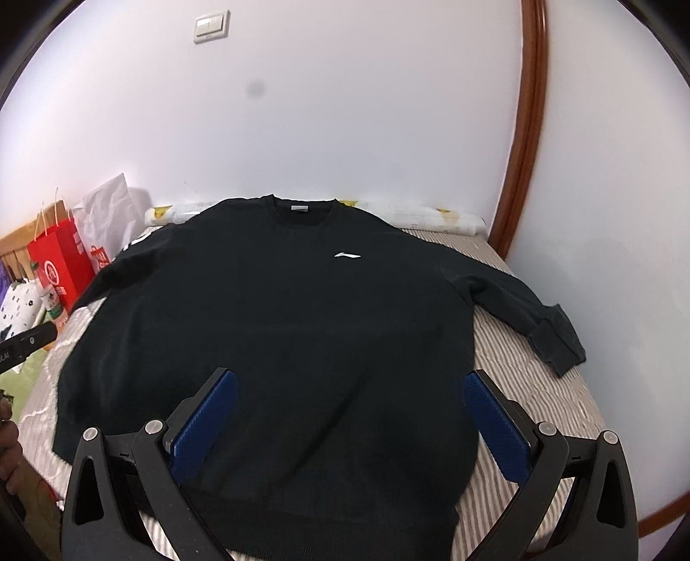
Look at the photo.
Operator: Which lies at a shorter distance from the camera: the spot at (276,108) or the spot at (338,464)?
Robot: the spot at (338,464)
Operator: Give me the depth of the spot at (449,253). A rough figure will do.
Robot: 50cm
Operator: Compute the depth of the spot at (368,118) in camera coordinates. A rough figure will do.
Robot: 52cm
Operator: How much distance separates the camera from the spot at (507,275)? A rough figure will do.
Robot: 46cm
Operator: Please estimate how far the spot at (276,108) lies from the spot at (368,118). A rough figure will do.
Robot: 21cm
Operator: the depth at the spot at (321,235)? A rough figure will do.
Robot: 51cm
